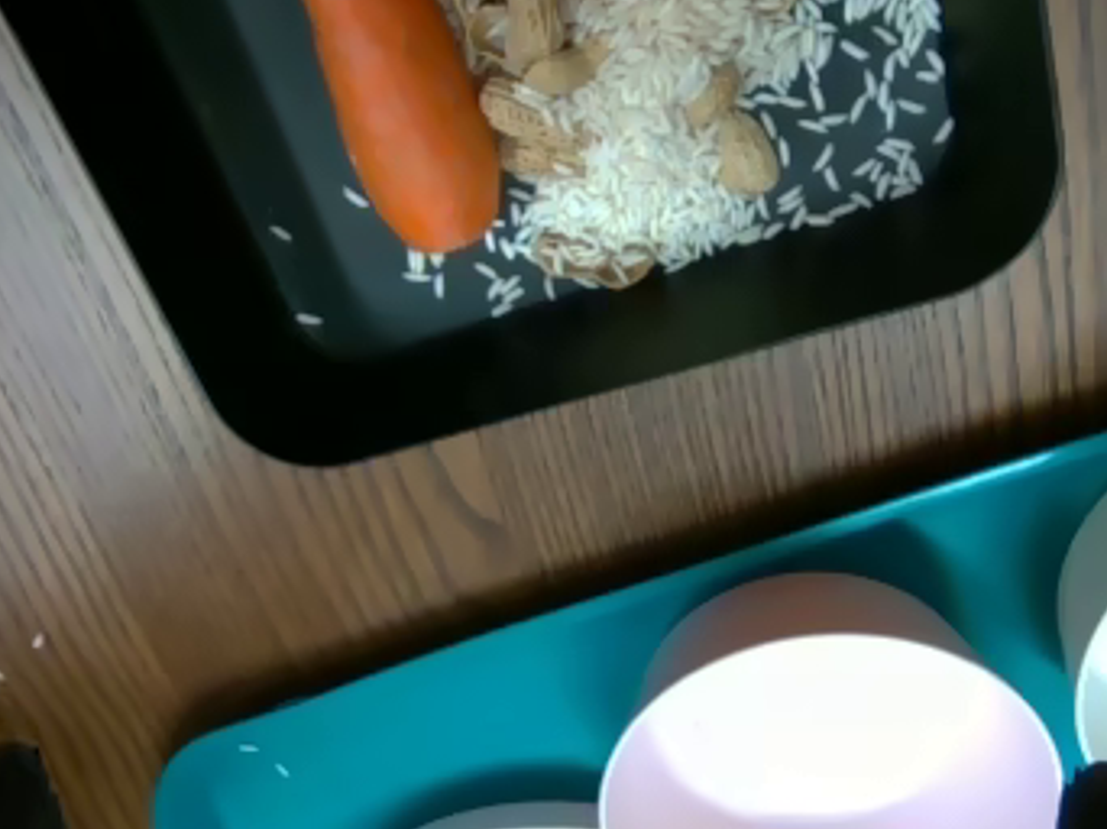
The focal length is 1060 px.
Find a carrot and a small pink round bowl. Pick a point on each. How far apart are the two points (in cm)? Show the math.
Carrot: pixel (422, 150), depth ~ 22.1 cm
Small pink round bowl: pixel (833, 772), depth ~ 32.3 cm
Gap in the image plane ~ 19.9 cm
Depth gap = 32.3 - 22.1 = 10.2 cm
Distance = sqrt(gap in the image plane**2 + depth gap**2) = sqrt(19.9**2 + 10.2**2) = 22.4 cm
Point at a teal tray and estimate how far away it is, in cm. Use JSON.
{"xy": [480, 723], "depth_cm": 32.9}
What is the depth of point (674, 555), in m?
0.30
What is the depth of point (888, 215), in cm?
24.4
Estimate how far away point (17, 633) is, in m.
0.33
